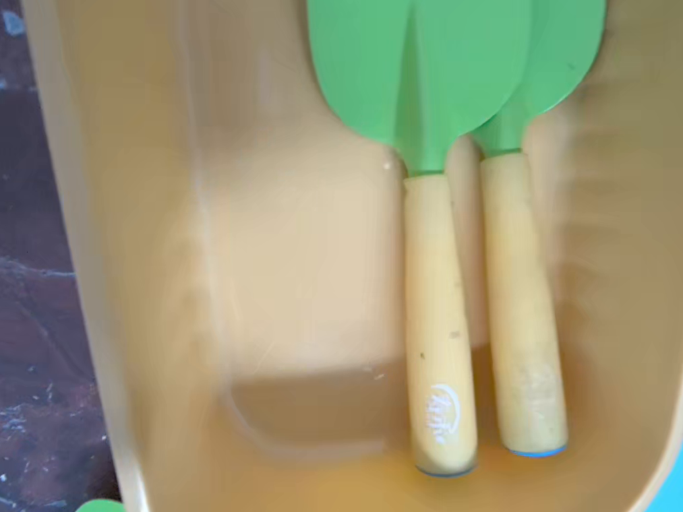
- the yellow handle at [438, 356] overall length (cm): 9.7
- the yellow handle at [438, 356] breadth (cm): 2.1
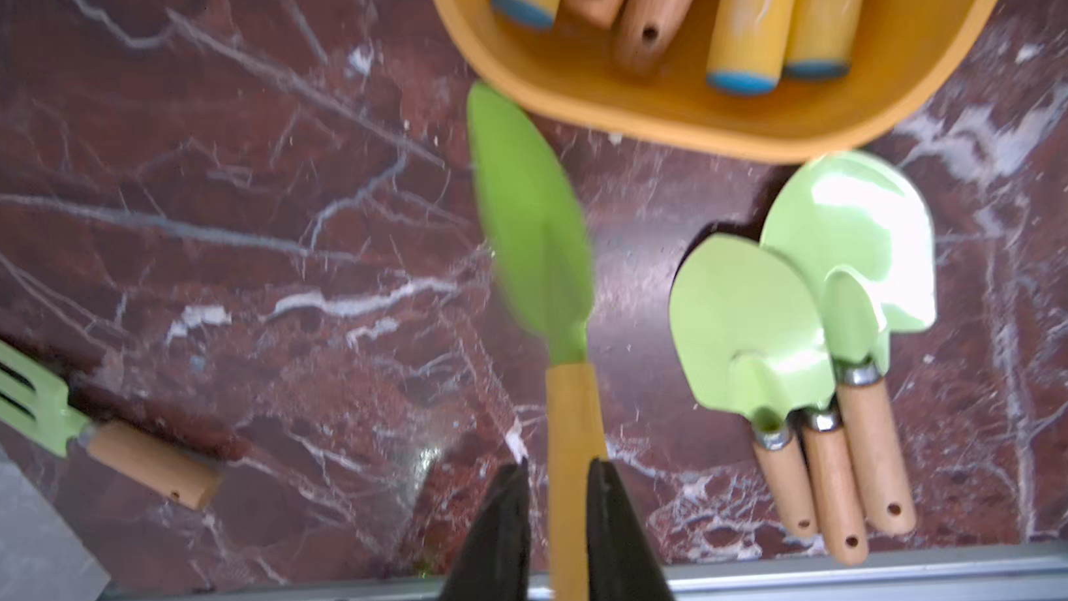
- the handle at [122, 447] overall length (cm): 8.6
